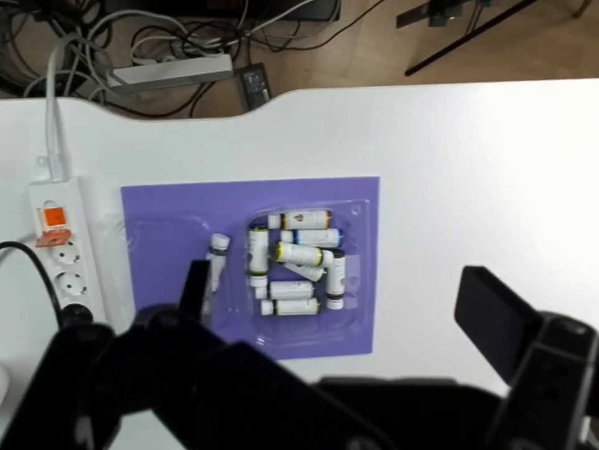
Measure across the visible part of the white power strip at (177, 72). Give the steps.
Physical size ≈ 32.2 cm
Edge pixels: (108, 82), (232, 65)
Apparent size = sqrt((232 - 108)^2 + (82 - 65)^2) = 125 px
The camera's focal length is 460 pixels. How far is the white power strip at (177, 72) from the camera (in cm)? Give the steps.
Distance from the camera = focal length * physical size / apparent size = 460 * 32.2 / 125 = 118.5 cm
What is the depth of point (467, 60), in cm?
131.3
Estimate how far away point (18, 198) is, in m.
0.551
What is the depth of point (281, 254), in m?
0.552
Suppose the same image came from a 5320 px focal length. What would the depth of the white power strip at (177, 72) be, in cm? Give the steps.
Distance from the camera = focal length * physical size / apparent size = 5320 * 32.2 / 125 = 1370.4 cm
